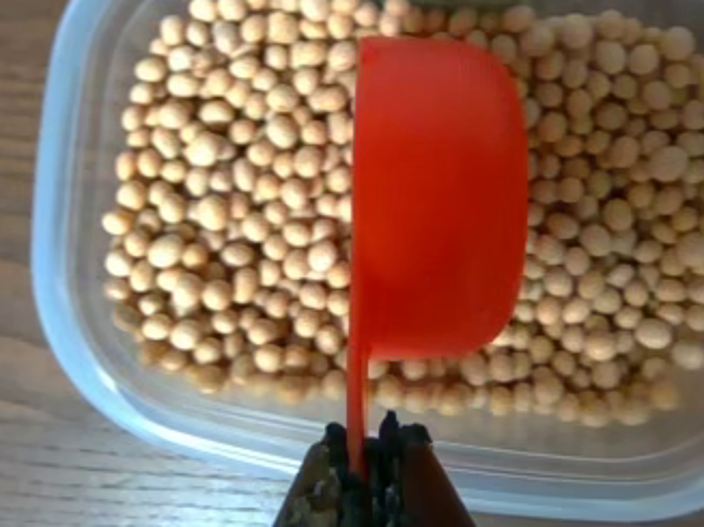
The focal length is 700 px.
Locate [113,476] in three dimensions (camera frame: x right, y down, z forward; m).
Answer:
(-0.077, 0.068, 0.226)

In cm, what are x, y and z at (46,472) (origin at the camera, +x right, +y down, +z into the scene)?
(-10.0, 6.8, 22.8)

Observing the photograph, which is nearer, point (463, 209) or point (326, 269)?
point (463, 209)

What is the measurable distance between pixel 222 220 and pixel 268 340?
0.094 feet

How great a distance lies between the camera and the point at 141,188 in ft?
0.51

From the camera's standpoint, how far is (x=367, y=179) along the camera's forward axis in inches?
4.00

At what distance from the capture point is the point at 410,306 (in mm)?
104

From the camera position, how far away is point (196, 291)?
15.4 cm

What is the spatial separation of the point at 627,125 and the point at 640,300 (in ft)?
0.13

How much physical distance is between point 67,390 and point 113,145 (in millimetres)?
106

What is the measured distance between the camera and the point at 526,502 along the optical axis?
0.456 ft

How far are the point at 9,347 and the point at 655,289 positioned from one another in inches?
7.65

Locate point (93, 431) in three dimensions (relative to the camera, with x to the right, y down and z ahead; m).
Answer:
(-0.083, 0.054, 0.226)

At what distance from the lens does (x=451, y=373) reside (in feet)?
0.54

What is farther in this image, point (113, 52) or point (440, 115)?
point (113, 52)

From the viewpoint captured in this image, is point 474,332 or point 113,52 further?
point 113,52

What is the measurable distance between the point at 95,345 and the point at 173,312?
0.02 metres

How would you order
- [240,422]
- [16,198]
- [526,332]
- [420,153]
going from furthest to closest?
[16,198]
[526,332]
[240,422]
[420,153]

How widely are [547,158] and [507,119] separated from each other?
5.6 centimetres

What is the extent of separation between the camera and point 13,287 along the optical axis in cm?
22.5

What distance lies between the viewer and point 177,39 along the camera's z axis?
15.6 cm

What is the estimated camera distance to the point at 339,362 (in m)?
0.16

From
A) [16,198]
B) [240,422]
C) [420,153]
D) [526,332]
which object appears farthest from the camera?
[16,198]
